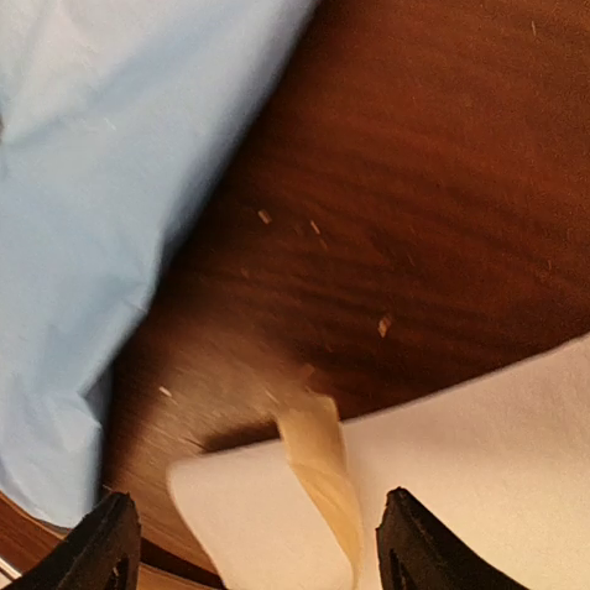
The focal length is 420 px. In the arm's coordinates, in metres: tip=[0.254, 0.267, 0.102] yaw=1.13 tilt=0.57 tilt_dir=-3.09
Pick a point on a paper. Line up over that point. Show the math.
Paper: at (521, 457)
Going straight down, the gripper lands at: (304, 449)
Error right in the image ≈ 0.091 m
Error up in the image ≈ -0.012 m
Image right, in the arm's axes = (cos(yaw), sin(yaw)) = (cos(1.13), sin(1.13)) = (0.427, 0.904)
Image up, in the arm's axes = (-sin(yaw), cos(yaw)) = (-0.904, 0.427)
Move = error right × image right + error up × image up = 0.091 × (0.427, 0.904) + (-0.012) × (-0.904, 0.427) = (0.050, 0.077) m
Target = tip + move = (0.254, 0.267) + (0.050, 0.077) = (0.304, 0.344) m
Distance to move = √(0.050² + 0.077²) = 0.092 m
Lined up before the move (within 0.02 m)? 0.092 ≥ 0.02, so no
